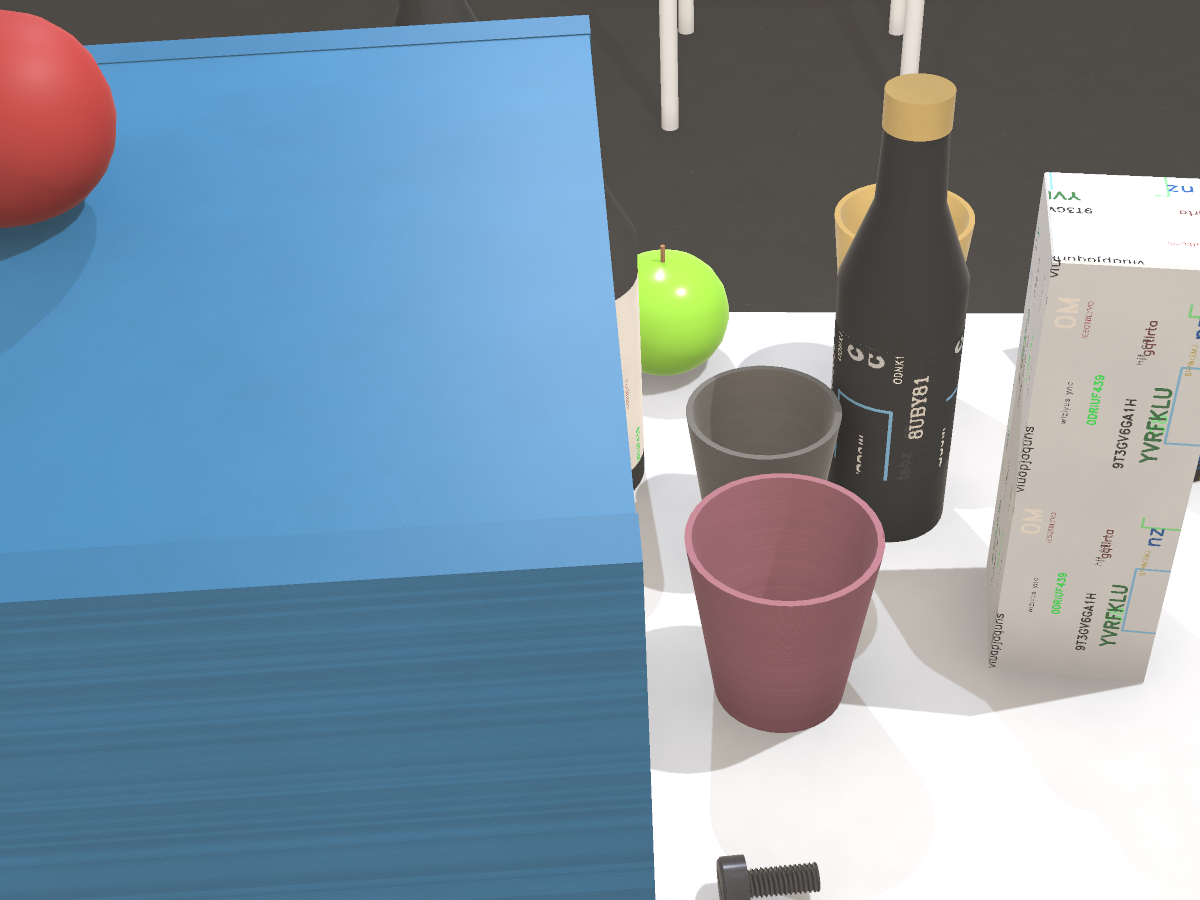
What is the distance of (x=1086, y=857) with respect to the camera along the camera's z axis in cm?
63.4

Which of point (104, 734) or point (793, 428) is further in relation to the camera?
point (793, 428)

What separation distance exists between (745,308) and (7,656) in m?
1.865

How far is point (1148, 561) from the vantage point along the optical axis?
661mm

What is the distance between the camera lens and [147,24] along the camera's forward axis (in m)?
3.016

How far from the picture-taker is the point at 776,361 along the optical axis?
913mm

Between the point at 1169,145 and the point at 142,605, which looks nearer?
the point at 142,605

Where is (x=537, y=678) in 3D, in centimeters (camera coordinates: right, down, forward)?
(-1.4, 5.0, 34.4)

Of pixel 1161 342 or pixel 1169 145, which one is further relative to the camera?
pixel 1169 145

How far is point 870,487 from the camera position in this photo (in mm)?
768

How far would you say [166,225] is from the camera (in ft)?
1.456

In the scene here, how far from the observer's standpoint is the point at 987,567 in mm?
762

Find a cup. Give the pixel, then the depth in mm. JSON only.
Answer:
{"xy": [782, 560], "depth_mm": 711}

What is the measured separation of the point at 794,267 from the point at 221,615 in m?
1.958

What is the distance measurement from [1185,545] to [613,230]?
12.69 inches

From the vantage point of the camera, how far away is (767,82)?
106.30 inches

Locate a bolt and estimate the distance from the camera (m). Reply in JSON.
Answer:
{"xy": [763, 879], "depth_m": 0.613}

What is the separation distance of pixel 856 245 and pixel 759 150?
72.60 inches

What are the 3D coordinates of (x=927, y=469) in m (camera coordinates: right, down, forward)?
(0.159, 0.009, 0.762)
